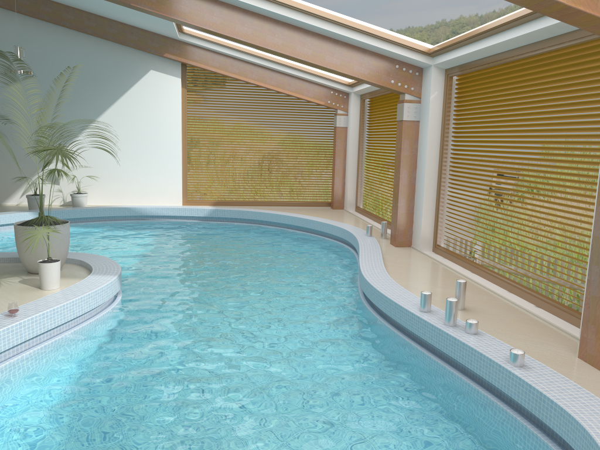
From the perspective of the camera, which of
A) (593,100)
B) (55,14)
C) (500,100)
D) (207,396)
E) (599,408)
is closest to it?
(599,408)

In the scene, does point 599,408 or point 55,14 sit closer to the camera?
point 599,408

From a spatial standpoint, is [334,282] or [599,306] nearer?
[599,306]

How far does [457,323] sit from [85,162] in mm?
10913

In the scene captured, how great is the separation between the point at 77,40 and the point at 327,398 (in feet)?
38.4

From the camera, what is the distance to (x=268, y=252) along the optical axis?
9593mm

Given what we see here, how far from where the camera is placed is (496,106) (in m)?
7.30

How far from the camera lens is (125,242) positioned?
10172mm

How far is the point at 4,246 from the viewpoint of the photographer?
9.44 metres

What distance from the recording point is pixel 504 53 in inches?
262

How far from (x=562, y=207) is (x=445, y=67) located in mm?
8156

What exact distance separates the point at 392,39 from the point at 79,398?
6.61m

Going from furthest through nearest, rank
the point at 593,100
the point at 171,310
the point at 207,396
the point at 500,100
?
the point at 500,100, the point at 171,310, the point at 593,100, the point at 207,396

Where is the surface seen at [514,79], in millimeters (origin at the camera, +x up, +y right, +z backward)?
(1945, 2860, -6940)

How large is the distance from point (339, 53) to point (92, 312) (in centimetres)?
545

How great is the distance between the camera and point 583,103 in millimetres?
5584

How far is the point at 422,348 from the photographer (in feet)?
17.3

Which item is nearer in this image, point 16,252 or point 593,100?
point 593,100

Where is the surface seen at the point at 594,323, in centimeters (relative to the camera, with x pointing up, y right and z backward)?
(-83, 246, -434)

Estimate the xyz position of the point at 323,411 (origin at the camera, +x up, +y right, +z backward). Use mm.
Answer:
(-1439, 179, -4019)

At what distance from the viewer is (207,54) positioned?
506 inches

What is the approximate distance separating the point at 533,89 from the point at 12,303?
20.7ft

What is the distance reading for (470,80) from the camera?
799 centimetres
